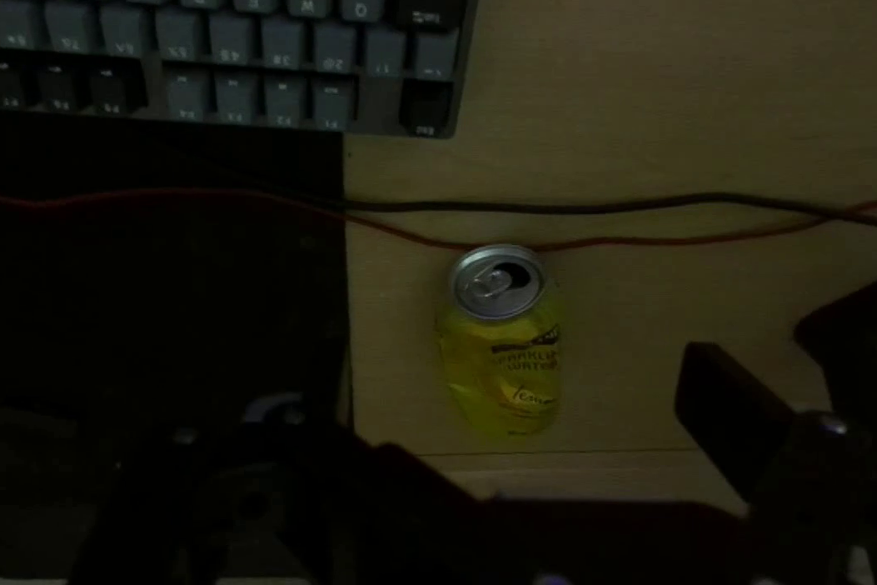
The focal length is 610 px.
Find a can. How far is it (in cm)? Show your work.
Position in the image: (502, 372)
Opposite edges: (434, 340), (561, 340)
Size in pixels = 561 - 434 = 127 px
True size ≈ 7.2 cm
Depth = focal length * true size / size in pixels = 610 * 7.2 / 127 = 34.6 cm
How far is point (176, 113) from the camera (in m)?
0.265
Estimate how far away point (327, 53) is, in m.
0.248
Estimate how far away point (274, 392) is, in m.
0.442
